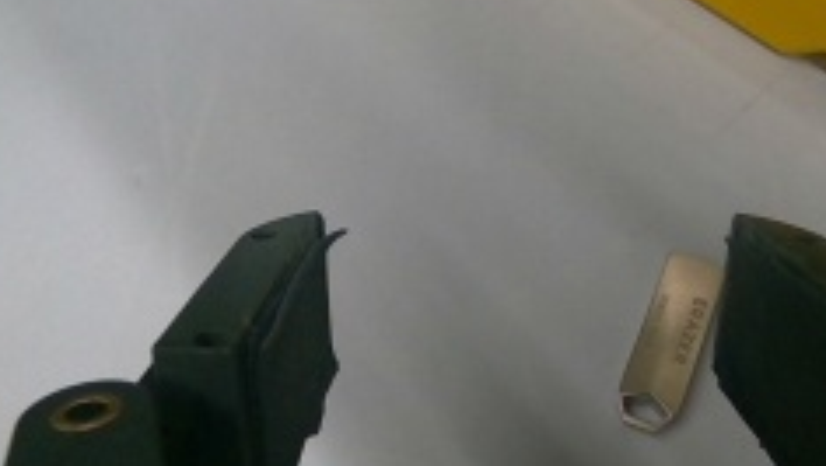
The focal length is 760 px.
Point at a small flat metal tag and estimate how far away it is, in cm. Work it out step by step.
Location: (670, 341)
Edges: (639, 430), (705, 257)
Size in the image = √((705 − 639)² + (430 − 257)²) = 185 px
Physical size ≈ 3.9 cm
Depth = focal length × physical size / size in the image = 760 × 3.9 / 185 = 16.0 cm
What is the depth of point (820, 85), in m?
0.180
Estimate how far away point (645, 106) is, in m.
0.183
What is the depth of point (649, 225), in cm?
16.8
